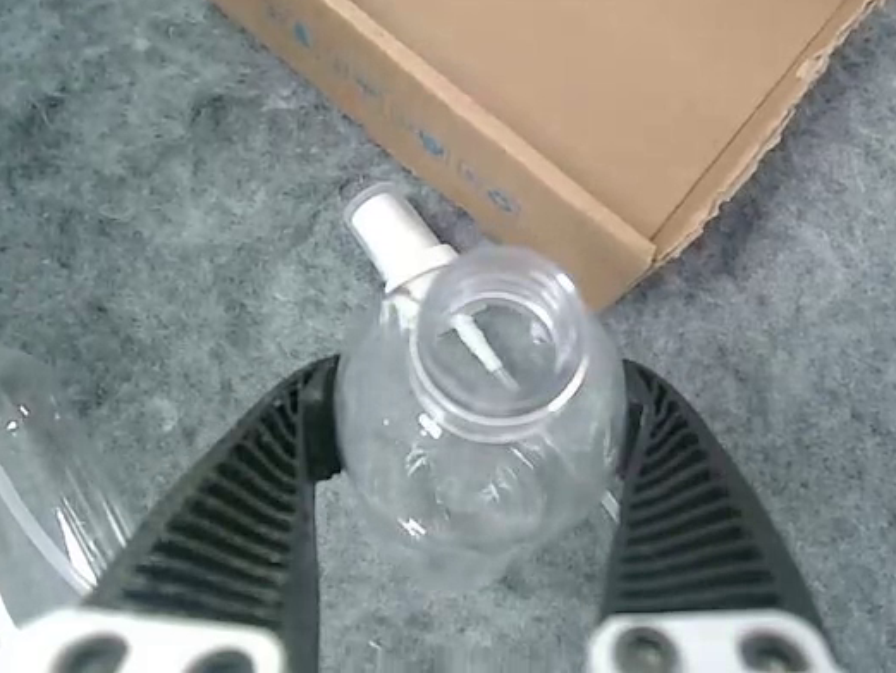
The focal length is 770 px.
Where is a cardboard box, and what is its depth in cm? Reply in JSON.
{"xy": [587, 74], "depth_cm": 24.1}
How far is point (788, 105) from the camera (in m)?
0.184
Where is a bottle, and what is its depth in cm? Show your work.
Pixel: (480, 388)
Opposite edges: (336, 390), (624, 413)
Size in the image = √((624 − 336)² + (413 − 390)²) = 289 px
Real size ≈ 4.3 cm
Depth = focal length × real size ÷ size in the image = 770 × 4.3 ÷ 289 = 11.5 cm
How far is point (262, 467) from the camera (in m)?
0.101
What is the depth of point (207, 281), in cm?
21.1
